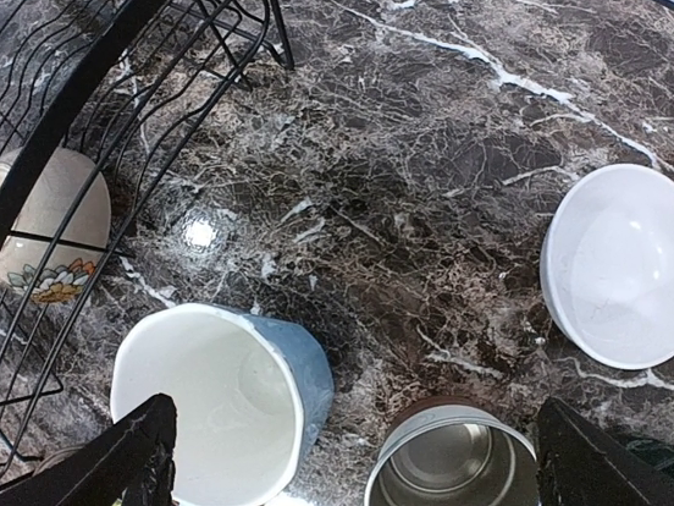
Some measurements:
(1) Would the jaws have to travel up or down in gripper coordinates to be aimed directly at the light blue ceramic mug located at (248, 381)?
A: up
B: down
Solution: B
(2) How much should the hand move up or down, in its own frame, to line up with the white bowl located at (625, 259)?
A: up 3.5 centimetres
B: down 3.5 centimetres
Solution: B
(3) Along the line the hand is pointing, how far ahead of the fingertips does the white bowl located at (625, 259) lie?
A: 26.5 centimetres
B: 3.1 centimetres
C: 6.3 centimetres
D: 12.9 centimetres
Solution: D
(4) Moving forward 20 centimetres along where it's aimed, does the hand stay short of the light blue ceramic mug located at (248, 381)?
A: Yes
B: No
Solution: B
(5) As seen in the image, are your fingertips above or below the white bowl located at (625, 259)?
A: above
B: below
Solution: B
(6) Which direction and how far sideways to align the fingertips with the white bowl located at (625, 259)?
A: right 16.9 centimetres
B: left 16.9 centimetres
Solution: A
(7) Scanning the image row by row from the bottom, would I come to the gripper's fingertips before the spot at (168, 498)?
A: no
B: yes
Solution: A
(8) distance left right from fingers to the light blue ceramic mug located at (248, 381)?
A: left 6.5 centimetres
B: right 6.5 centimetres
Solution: A
